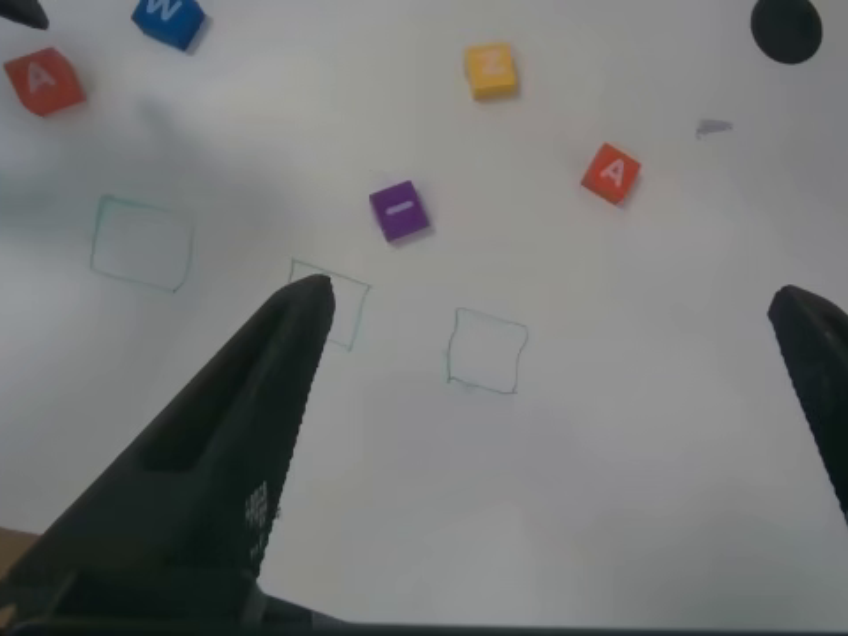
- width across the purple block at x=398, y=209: 0.028 meters
